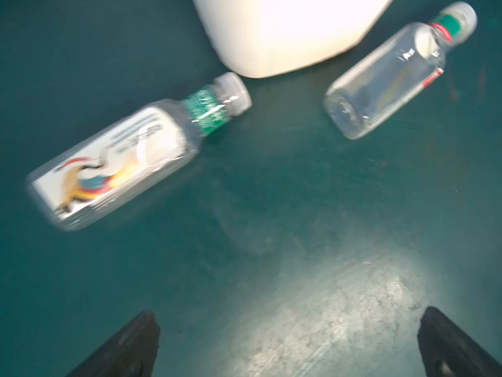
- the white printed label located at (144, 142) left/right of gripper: Left
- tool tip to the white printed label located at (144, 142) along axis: 16 cm
